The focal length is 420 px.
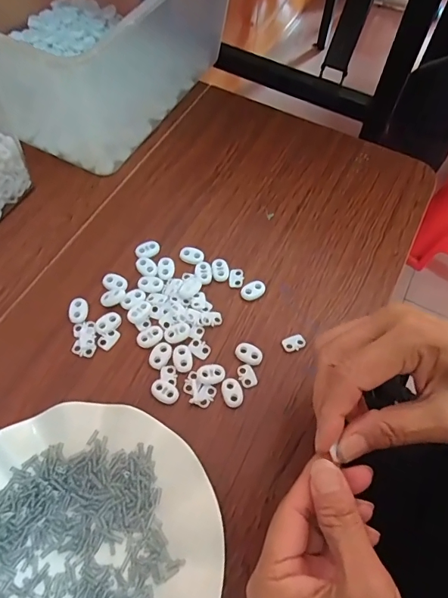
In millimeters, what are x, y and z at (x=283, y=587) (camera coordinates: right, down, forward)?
(28, 137, 202)

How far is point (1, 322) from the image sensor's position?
0.36 meters

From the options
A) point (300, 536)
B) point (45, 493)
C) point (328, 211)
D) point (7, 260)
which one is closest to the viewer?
point (300, 536)

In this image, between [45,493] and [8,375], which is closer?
[45,493]

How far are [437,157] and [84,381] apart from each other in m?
0.70

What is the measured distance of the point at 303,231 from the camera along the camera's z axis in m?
0.42

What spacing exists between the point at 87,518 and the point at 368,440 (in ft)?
0.63

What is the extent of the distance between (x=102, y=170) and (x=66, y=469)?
293mm

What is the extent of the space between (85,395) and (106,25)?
0.49m

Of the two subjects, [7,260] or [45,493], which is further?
[7,260]

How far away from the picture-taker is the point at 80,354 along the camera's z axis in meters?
0.35

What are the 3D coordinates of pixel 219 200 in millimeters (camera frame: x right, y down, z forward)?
(-4, -101, 437)

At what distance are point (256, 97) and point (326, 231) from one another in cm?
30.6

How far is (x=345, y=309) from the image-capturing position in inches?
14.76

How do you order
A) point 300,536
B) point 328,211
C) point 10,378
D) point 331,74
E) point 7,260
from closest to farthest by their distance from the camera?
1. point 300,536
2. point 10,378
3. point 7,260
4. point 328,211
5. point 331,74

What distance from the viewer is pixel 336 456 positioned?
0.23 meters

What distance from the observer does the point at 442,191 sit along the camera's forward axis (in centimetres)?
94.3

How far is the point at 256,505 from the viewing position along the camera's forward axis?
0.977 feet

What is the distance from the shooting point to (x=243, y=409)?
331 mm

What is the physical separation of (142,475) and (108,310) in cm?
14.0

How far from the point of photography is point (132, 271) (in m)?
0.39

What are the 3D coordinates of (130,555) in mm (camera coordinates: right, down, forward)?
(-61, 169, 279)

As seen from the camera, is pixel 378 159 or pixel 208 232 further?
pixel 378 159
